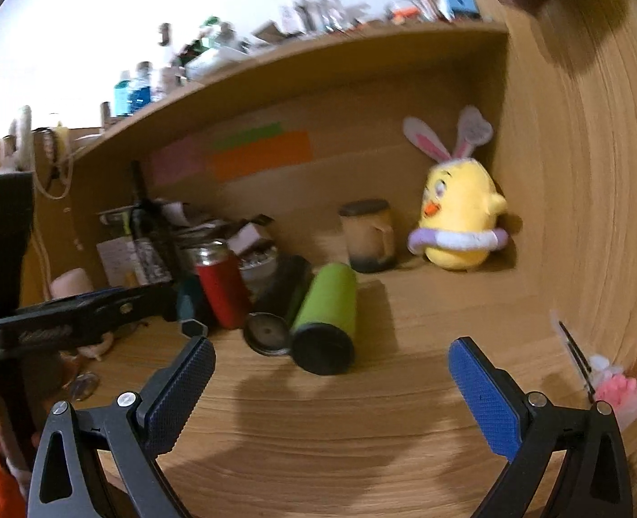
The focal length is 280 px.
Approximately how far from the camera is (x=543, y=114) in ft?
0.676

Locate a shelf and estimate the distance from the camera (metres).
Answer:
(290, 70), 0.317 metres

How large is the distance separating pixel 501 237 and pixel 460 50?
28.6 centimetres

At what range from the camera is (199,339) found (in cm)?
10.4

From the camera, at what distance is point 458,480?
127 millimetres

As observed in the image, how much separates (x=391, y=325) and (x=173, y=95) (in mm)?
420

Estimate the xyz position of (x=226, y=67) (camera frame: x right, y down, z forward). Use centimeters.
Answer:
(-11.6, -23.7, 27.2)

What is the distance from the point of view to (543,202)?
10.13 inches

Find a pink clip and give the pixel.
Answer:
(616, 389)

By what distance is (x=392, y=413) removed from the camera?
0.672 ft

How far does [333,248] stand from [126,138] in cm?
46.5

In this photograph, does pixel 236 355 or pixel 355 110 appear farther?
pixel 355 110

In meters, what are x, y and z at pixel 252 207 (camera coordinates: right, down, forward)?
(-0.138, -0.107, 0.567)

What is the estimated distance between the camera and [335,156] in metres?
0.506

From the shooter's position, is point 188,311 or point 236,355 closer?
point 236,355

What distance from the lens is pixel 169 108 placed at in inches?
12.62

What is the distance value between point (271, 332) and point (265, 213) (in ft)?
1.029

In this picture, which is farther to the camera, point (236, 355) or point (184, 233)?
point (184, 233)

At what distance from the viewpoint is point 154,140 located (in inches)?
18.43
